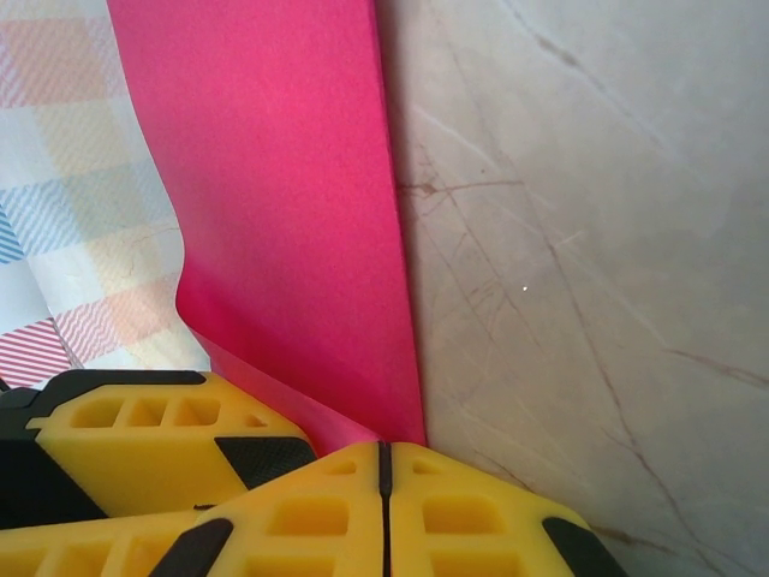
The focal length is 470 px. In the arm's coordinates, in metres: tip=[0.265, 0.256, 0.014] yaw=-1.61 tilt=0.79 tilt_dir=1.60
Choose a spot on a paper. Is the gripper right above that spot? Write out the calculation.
Paper: at (257, 93)
Going straight down, the gripper lands at: (404, 453)
Error right in the picture: about -0.034 m
Error up in the picture: about 0.066 m
Picture right, in the arm's axes = (cos(yaw), sin(yaw)) = (cos(-1.61), sin(-1.61)) = (-0.039, -0.999)
Picture up, in the arm's axes = (-sin(yaw), cos(yaw)) = (0.999, -0.039)
Move = error right * picture right + error up * picture up = -0.034 * (-0.039, -0.999) + 0.066 * (0.999, -0.039) = (0.067, 0.031) m
Goal = tip + move = (0.265, 0.256) + (0.067, 0.031) = (0.332, 0.287) m
Distance to move = sqrt(0.067^2 + 0.031^2) = 0.074 m
Lined up (within 0.02 m)? 0.074 >= 0.02, so no
